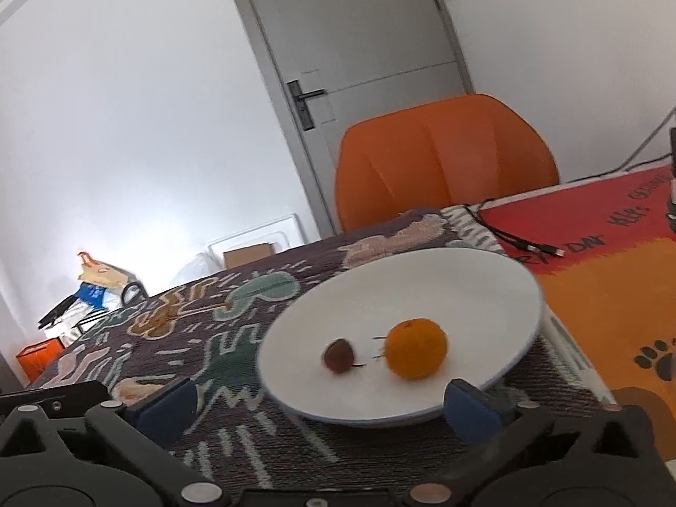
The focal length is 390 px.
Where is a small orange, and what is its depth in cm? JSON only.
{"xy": [415, 344], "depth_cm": 23.0}
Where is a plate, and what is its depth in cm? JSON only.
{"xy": [484, 299], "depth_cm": 27.6}
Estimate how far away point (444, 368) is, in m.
0.24
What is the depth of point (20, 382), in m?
2.09
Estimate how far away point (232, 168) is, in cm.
169.2
